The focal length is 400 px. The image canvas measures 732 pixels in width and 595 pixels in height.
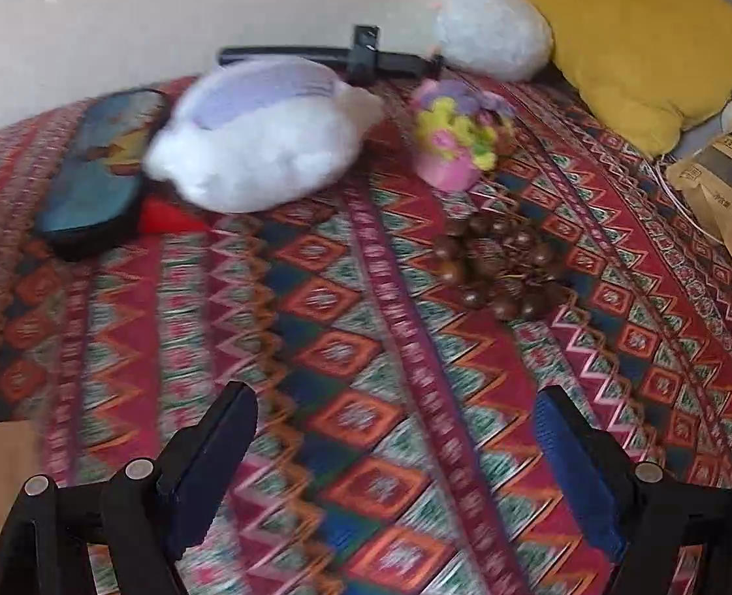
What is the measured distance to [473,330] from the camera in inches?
8.17

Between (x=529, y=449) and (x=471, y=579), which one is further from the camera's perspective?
(x=529, y=449)

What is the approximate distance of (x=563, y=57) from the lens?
0.492 meters

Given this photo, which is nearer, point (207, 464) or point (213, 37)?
point (207, 464)

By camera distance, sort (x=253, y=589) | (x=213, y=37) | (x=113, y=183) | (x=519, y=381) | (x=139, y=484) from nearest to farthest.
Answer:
1. (x=139, y=484)
2. (x=253, y=589)
3. (x=519, y=381)
4. (x=113, y=183)
5. (x=213, y=37)

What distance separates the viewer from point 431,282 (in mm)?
227

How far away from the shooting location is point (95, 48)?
397 mm

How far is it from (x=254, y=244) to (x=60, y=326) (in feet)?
0.431

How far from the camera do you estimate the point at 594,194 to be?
303 millimetres

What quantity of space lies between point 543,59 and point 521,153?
29.4 centimetres

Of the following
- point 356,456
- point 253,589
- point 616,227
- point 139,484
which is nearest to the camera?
point 139,484

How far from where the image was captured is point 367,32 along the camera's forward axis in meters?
0.393

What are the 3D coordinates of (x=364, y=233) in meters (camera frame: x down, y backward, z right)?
(-0.040, -0.250, -0.001)

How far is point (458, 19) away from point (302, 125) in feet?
1.461

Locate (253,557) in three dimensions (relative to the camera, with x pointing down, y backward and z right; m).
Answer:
(0.102, -0.129, -0.045)

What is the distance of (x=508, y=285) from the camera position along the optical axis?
22.6cm

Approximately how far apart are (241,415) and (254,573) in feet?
0.272

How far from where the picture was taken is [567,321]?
0.216 meters

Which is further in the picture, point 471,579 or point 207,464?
point 471,579

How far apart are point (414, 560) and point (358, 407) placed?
0.237ft

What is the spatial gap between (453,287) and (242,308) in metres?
0.117

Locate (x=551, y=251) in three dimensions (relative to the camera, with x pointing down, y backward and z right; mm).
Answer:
(-30, -248, 123)

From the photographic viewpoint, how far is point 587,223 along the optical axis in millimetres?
278
